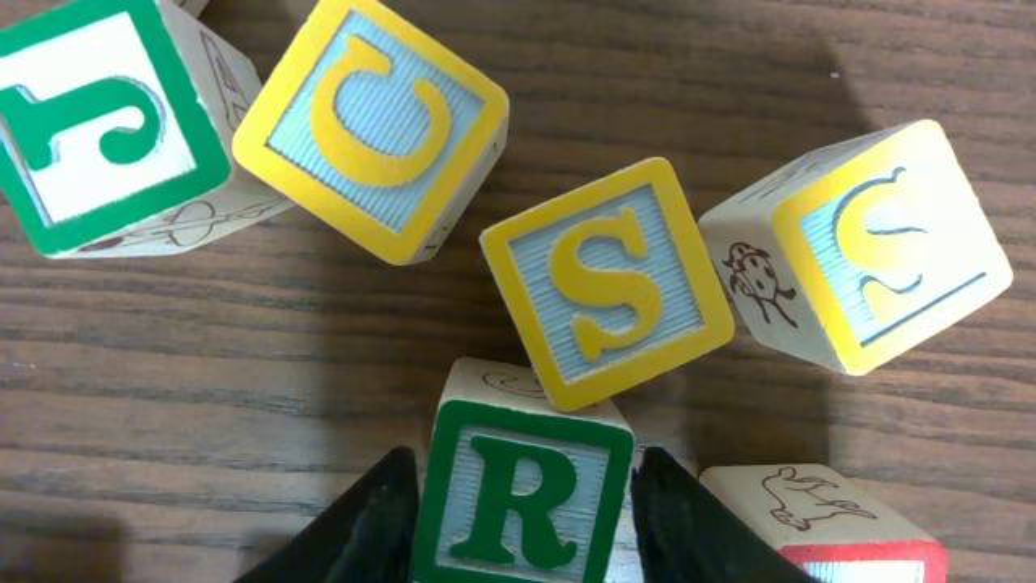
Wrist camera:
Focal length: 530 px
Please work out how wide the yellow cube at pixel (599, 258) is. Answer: 0.03 m
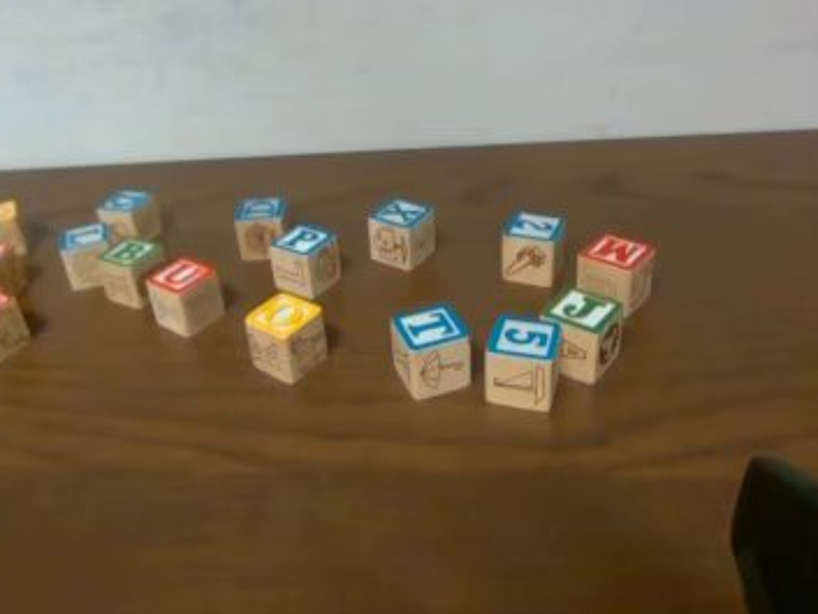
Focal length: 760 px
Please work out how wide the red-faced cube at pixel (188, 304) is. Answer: 0.04 m
